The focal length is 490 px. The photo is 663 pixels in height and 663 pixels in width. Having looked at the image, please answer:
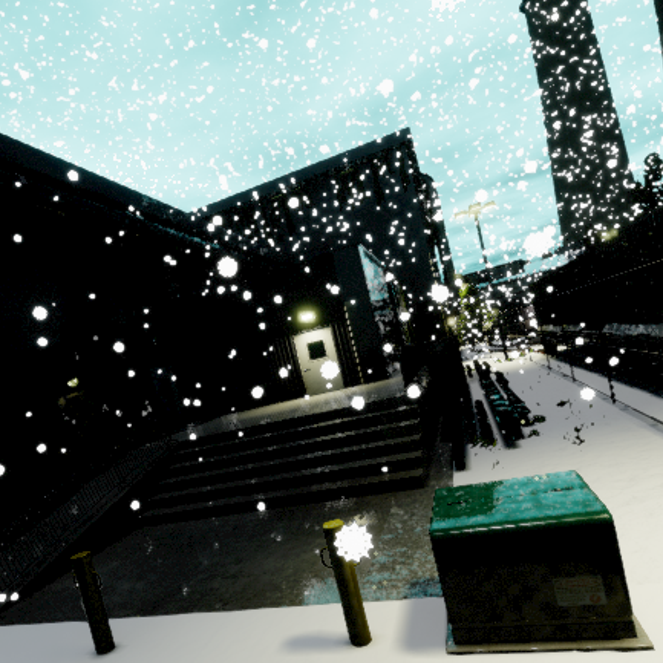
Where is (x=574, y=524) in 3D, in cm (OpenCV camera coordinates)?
(186, 150, 378)

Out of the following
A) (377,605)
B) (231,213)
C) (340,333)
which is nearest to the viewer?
(377,605)

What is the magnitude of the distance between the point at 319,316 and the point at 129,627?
1412cm

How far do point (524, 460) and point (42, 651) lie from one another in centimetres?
865

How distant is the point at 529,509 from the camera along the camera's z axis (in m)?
4.11

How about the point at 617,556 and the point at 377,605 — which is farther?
the point at 377,605

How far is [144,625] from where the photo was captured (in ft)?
18.0

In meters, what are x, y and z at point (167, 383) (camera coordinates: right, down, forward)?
(-6.53, 2.08, 18.77)

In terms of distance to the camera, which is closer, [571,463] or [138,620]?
[138,620]

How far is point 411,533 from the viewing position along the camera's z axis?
6.92 m

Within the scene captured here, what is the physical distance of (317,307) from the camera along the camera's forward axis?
743 inches

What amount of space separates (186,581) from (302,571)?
1907 mm

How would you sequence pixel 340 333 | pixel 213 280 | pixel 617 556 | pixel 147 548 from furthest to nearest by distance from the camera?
pixel 213 280 → pixel 340 333 → pixel 147 548 → pixel 617 556

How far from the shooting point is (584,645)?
12.1 ft

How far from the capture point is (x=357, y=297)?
18290mm

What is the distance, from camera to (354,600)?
426 cm

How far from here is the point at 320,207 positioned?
3569 cm

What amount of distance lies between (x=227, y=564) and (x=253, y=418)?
25.2ft

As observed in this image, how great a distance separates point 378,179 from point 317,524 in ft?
98.1

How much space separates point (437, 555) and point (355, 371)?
14507 millimetres

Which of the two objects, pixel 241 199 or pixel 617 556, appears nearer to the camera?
pixel 617 556

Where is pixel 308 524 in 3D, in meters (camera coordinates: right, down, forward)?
(-0.42, 3.39, 8.23)

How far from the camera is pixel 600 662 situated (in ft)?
11.6
